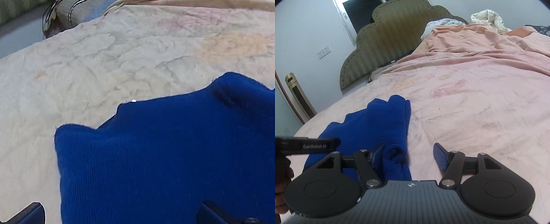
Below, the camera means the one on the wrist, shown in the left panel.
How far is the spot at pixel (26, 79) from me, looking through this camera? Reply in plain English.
From where the picture was taken, the spot at pixel (26, 79) is about 43.1cm away.

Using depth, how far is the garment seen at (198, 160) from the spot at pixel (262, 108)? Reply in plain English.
Between the garment seen at (198, 160) and the spot at pixel (262, 108), the distance is 6.6cm.

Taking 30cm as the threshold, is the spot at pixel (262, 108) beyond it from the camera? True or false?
False

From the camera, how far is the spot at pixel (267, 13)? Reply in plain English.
As far as I can tell, the spot at pixel (267, 13) is 38.8cm from the camera.

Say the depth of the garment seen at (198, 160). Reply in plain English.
The picture puts the garment seen at (198, 160) at a depth of 18.4cm.

